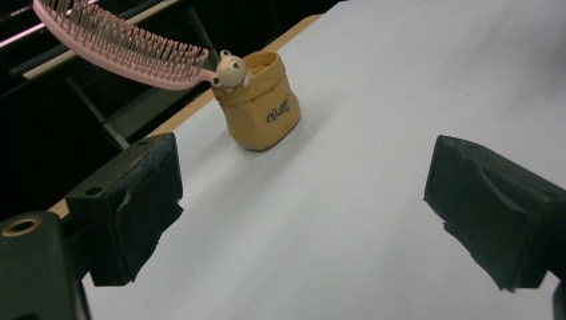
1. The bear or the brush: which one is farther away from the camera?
bear
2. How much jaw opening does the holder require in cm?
7.4
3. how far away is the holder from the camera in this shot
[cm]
28.2
